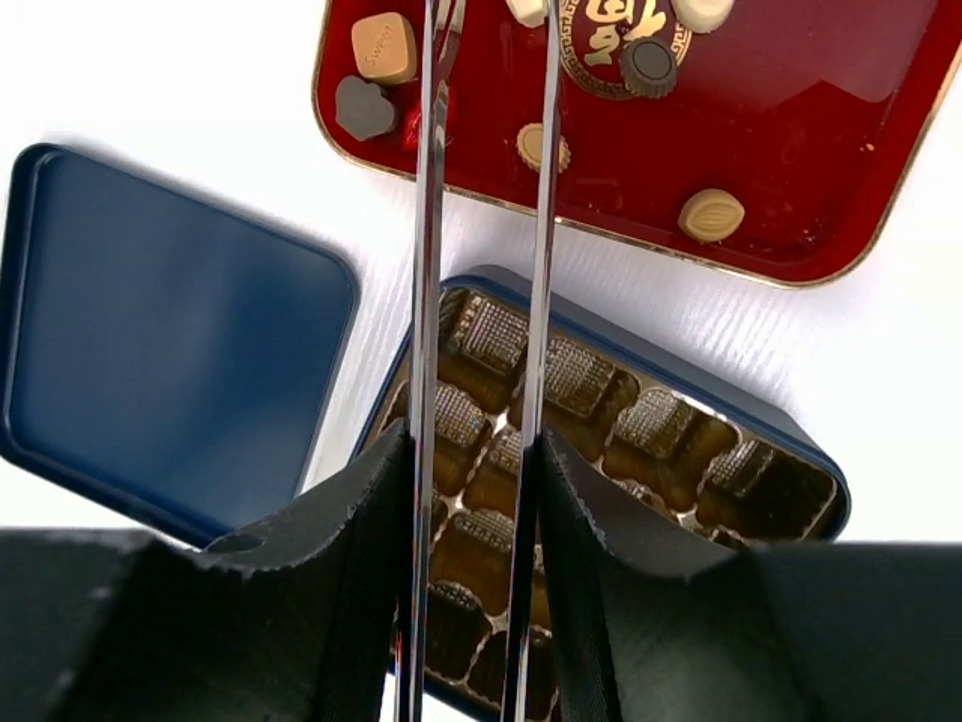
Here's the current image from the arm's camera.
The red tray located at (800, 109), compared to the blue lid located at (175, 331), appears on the right side in the image.
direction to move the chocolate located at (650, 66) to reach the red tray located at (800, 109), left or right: right
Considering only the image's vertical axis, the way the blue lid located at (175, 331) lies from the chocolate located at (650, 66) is down.
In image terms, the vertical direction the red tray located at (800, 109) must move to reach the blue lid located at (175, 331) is down.
